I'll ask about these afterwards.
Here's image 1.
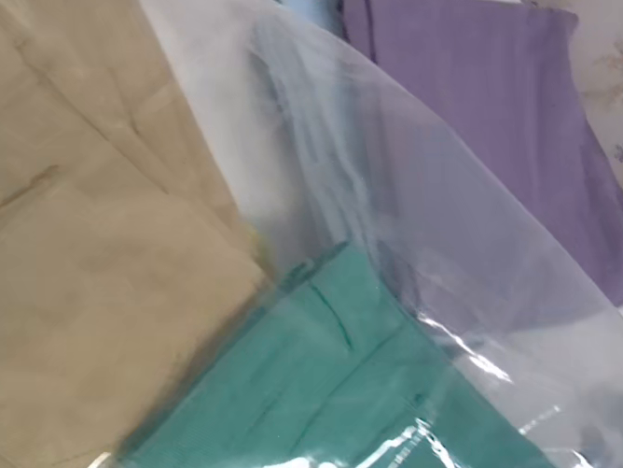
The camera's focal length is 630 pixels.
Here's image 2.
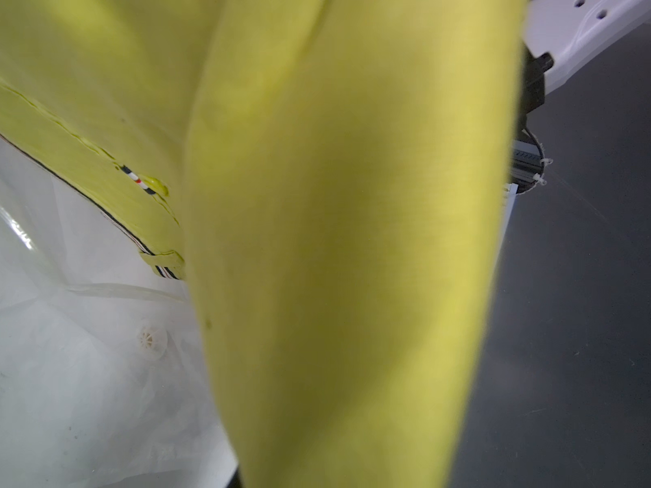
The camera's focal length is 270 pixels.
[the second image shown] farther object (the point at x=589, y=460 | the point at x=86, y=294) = point at x=86, y=294
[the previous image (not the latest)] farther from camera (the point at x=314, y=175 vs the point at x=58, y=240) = point at x=314, y=175
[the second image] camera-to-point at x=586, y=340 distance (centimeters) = 33.4
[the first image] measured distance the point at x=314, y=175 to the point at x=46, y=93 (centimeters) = 20.6
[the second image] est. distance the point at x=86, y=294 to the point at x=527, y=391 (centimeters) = 59.6
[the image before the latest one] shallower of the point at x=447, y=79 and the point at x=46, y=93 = point at x=46, y=93
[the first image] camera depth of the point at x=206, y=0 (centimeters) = 50.0
